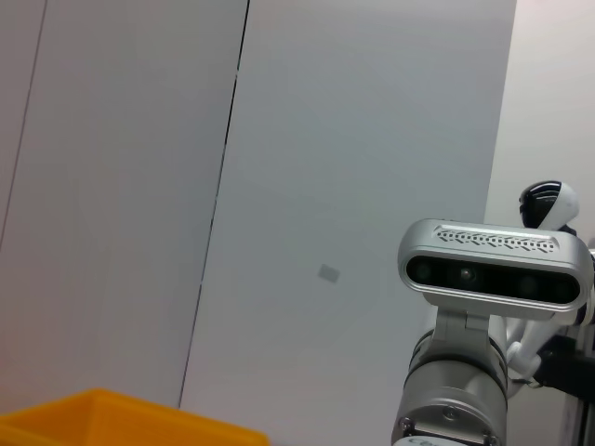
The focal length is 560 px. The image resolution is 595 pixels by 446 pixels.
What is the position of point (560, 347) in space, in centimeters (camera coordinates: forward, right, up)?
(184.4, 86.6, -39.7)

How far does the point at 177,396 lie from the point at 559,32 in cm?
227.3

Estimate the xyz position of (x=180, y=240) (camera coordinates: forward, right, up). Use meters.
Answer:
(0.792, -0.155, -0.021)

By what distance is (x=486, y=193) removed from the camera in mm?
788

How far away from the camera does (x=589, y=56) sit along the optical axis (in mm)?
2363

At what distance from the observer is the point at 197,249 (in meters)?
0.846

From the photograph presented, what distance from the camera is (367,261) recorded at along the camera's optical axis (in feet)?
2.681

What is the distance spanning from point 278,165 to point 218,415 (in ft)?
1.268

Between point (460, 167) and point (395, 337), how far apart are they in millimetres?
257

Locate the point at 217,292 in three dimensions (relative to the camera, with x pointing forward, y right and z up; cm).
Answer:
(86.5, -11.4, -10.3)

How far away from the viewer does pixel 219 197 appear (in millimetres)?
871

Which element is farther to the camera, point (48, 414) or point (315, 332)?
point (315, 332)

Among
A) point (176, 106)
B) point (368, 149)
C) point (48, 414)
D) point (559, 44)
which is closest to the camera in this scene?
point (48, 414)

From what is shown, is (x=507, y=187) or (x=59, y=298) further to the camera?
(x=507, y=187)

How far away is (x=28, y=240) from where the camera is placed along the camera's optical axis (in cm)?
52.6

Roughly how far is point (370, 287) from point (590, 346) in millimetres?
1396

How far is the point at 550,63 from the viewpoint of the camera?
2.398 metres

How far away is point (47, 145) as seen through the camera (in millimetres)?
532

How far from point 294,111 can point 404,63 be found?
0.572 feet

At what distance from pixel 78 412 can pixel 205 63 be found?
18.86 inches

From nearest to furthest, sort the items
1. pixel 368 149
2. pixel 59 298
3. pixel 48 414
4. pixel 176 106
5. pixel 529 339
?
1. pixel 48 414
2. pixel 59 298
3. pixel 176 106
4. pixel 368 149
5. pixel 529 339

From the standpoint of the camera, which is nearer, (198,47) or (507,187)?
(198,47)

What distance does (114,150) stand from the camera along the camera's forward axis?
0.626 meters
